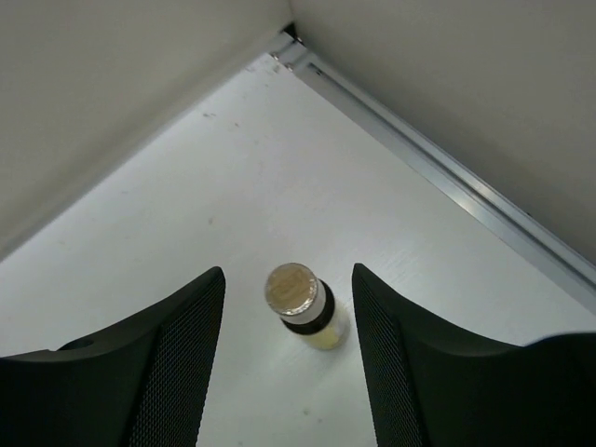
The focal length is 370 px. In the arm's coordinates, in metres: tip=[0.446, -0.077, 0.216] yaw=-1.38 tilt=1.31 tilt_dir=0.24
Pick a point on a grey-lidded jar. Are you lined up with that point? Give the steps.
Grey-lidded jar: pixel (304, 303)
Going straight down, the gripper lands at: (307, 297)
Gap right in the image ≈ -0.001 m
Gap up in the image ≈ -0.003 m
Image right, in the arm's axes = (cos(yaw), sin(yaw)) = (cos(-1.38), sin(-1.38)) = (0.190, -0.982)
Image up, in the arm's axes = (-sin(yaw), cos(yaw)) = (0.982, 0.190)
Move = gap right × image right + gap up × image up = -0.001 × (0.190, -0.982) + (-0.003) × (0.982, 0.190) = (-0.003, 0.000) m
Goal = tip + move = (0.446, -0.077) + (-0.003, 0.000) = (0.443, -0.077) m
Length of the move = √((-0.003)² + 0.000²) = 0.003 m
Lined up (within 0.02 m)? 0.003 < 0.02, so yes
